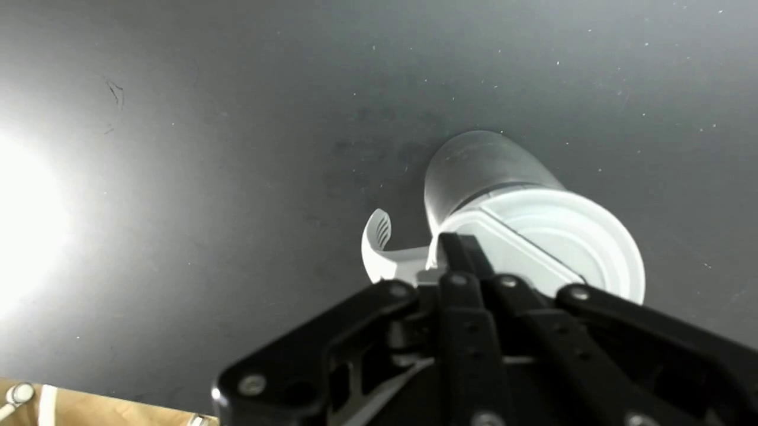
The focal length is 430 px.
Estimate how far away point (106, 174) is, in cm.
44.9
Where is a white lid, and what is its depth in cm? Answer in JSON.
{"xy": [564, 223], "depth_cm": 16.7}
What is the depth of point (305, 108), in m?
0.406
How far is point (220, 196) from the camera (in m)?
0.441
